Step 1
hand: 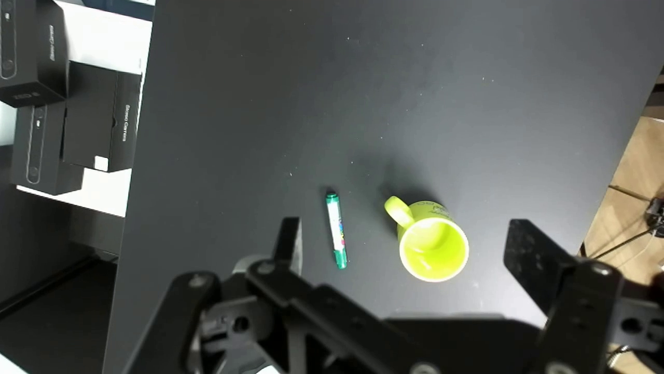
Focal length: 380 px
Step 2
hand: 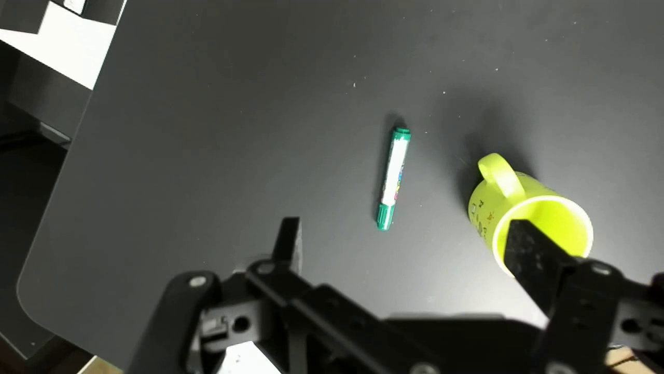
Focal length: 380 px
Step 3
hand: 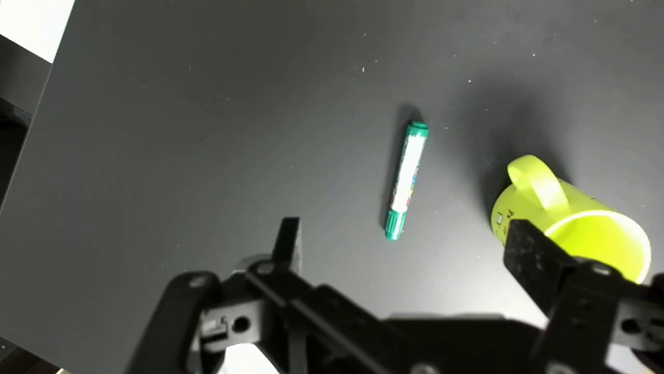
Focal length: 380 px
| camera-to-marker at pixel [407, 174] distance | 35.3 centimetres |
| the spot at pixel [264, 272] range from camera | 11.3 centimetres |
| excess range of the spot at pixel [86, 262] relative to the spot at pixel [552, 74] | 10.9 centimetres |
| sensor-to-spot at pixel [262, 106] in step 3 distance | 36.2 centimetres |
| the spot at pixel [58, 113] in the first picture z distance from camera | 71.8 centimetres |
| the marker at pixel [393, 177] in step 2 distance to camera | 41.7 centimetres |
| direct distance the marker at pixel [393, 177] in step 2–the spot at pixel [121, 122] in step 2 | 32.3 centimetres |
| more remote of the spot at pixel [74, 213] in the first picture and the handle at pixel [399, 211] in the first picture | the spot at pixel [74, 213] in the first picture |
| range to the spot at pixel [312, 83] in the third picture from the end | 54.6 centimetres |
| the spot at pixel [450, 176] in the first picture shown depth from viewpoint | 55.2 centimetres |
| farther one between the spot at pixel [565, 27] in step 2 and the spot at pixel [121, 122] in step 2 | the spot at pixel [121, 122] in step 2 |
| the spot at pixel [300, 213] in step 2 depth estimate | 45.8 centimetres |
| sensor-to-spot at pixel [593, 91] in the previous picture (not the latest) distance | 38.7 centimetres |
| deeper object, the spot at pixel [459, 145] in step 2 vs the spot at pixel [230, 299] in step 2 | the spot at pixel [459, 145] in step 2 |
